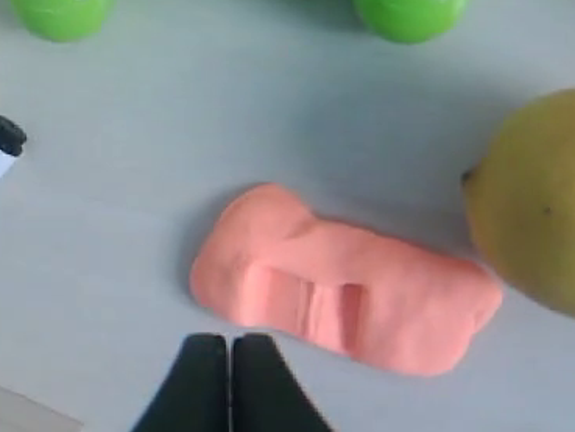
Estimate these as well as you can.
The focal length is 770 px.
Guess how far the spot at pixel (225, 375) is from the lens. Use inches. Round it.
The camera sees the spot at pixel (225, 375) at a depth of 4in.
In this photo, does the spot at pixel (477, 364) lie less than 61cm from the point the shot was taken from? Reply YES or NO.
YES
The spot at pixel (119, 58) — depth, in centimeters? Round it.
Relative to the camera, the spot at pixel (119, 58) sits at a depth of 24cm.
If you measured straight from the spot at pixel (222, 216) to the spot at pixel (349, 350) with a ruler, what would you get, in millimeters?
As the crow flies, the spot at pixel (222, 216) to the spot at pixel (349, 350) is 56mm.
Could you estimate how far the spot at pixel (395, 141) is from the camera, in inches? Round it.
In camera coordinates, the spot at pixel (395, 141) has a depth of 9in.
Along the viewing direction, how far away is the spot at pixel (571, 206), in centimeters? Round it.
The camera sees the spot at pixel (571, 206) at a depth of 18cm.
